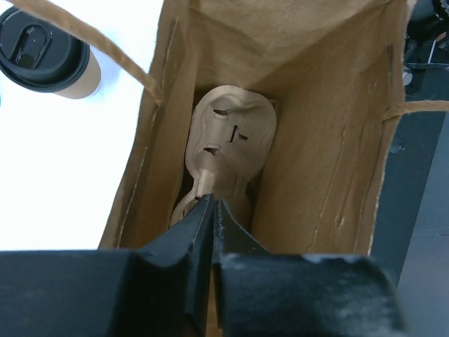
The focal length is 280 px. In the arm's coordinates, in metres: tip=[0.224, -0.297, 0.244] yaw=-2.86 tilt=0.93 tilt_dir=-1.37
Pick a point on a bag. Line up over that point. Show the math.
Bag: at (330, 141)
Going straight down, the gripper lands at: (206, 192)
Error right in the picture: about 0.076 m
Error up in the picture: about 0.038 m
Picture right, in the arm's axes = (cos(yaw), sin(yaw)) = (cos(-2.86), sin(-2.86)) = (-0.961, -0.278)
Picture up, in the arm's axes = (-sin(yaw), cos(yaw)) = (0.278, -0.961)
Move = error right * picture right + error up * picture up = 0.076 * (-0.961, -0.278) + 0.038 * (0.278, -0.961) = (-0.062, -0.058) m
Target = tip + move = (0.224, -0.297) + (-0.062, -0.058) = (0.162, -0.355) m
Distance to move = sqrt((-0.062)^2 + (-0.058)^2) = 0.085 m
Lined up to begin with (within 0.02 m)? 0.085 >= 0.02, so no
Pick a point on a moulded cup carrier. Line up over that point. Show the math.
Moulded cup carrier: at (231, 137)
Going straight down, the gripper lands at: (206, 192)
Error right in the picture: about 0.025 m
Error up in the picture: about 0.058 m
Picture right, in the arm's axes = (cos(yaw), sin(yaw)) = (cos(-2.86), sin(-2.86)) = (-0.961, -0.278)
Picture up, in the arm's axes = (-sin(yaw), cos(yaw)) = (0.278, -0.961)
Move = error right * picture right + error up * picture up = 0.025 * (-0.961, -0.278) + 0.058 * (0.278, -0.961) = (-0.008, -0.063) m
Target = tip + move = (0.224, -0.297) + (-0.008, -0.063) = (0.216, -0.360) m
Distance to move = sqrt((-0.008)^2 + (-0.063)^2) = 0.064 m
Lined up to begin with (within 0.02 m)? 0.064 >= 0.02, so no
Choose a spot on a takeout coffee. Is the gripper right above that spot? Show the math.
Takeout coffee: at (43, 48)
Going straight down, the gripper lands at: (206, 192)
Error right in the picture: about -0.159 m
Error up in the picture: about 0.138 m
Picture right, in the arm's axes = (cos(yaw), sin(yaw)) = (cos(-2.86), sin(-2.86)) = (-0.961, -0.278)
Picture up, in the arm's axes = (-sin(yaw), cos(yaw)) = (0.278, -0.961)
Move = error right * picture right + error up * picture up = -0.159 * (-0.961, -0.278) + 0.138 * (0.278, -0.961) = (0.191, -0.088) m
Target = tip + move = (0.224, -0.297) + (0.191, -0.088) = (0.415, -0.385) m
Distance to move = sqrt(0.191^2 + (-0.088)^2) = 0.210 m
Lined up (within 0.02 m)? 0.210 >= 0.02, so no
